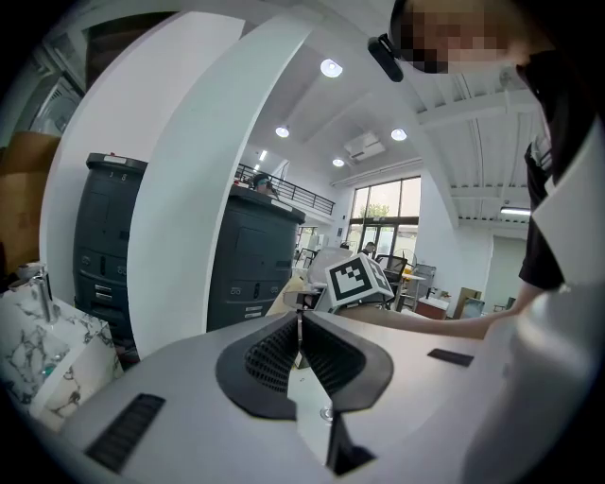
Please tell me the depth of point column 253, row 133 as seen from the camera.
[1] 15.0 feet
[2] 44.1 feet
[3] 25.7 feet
1
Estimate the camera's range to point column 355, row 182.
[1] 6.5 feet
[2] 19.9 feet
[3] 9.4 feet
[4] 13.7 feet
2
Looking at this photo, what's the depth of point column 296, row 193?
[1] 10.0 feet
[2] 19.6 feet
2
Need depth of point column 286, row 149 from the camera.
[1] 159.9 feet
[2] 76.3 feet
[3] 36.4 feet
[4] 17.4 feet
4
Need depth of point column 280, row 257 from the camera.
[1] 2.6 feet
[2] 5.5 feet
1
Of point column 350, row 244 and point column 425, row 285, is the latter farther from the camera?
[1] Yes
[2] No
2
